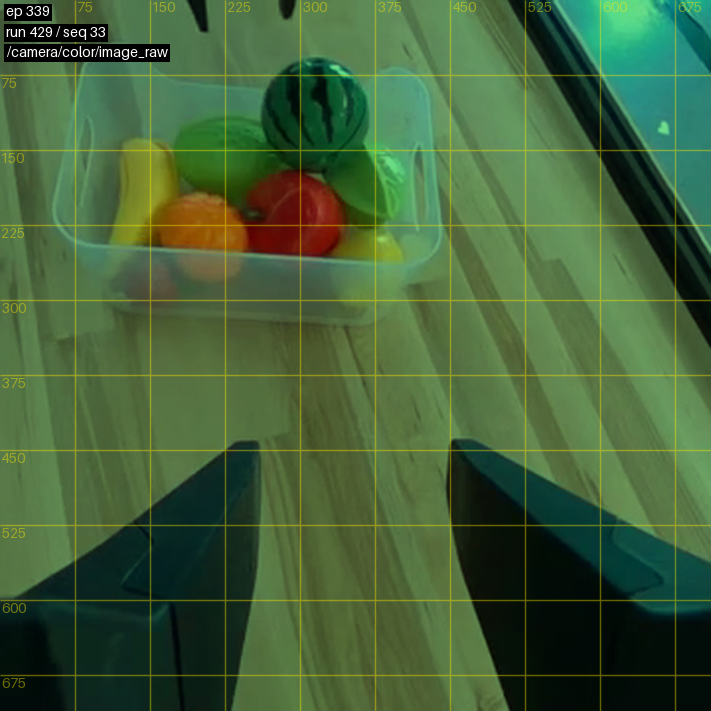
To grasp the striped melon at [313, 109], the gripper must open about 61 millimetres.
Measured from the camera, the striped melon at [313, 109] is 353 millimetres away.
